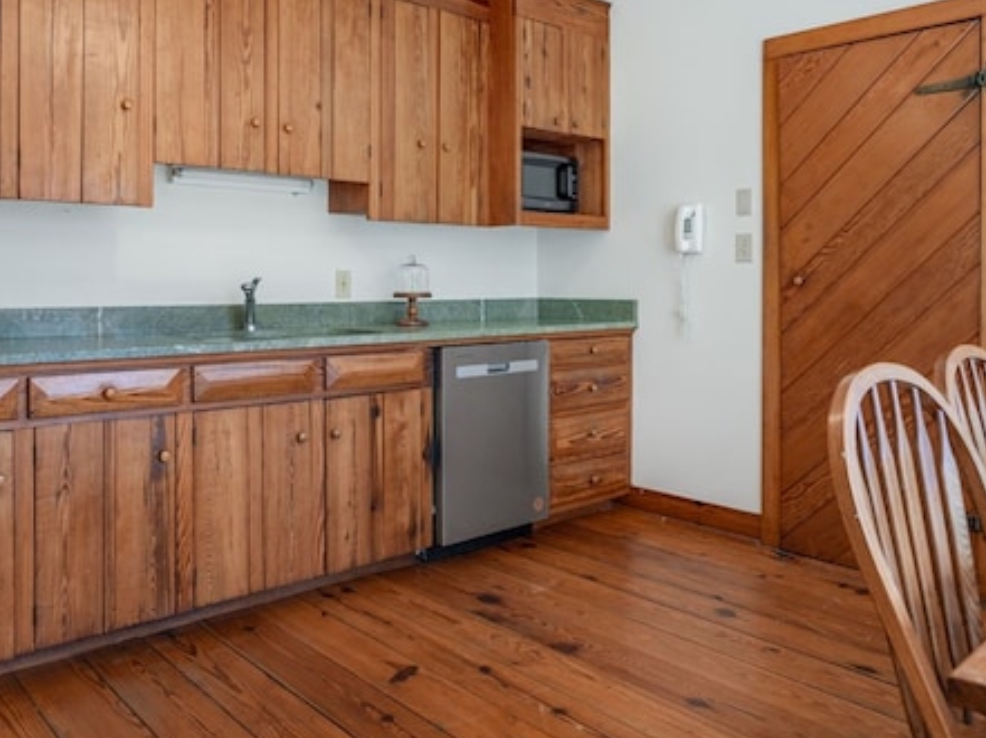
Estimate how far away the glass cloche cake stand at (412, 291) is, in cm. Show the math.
Endpoints: (412, 257), (412, 327)
Actual span ≈ 32.9 cm
Span in the image = 327 − 257 = 70 px
Focal length ≈ 810 px
Distance from the camera = focal length × actual span / span in the image = 810 × 32.9 / 70 = 380.7 cm
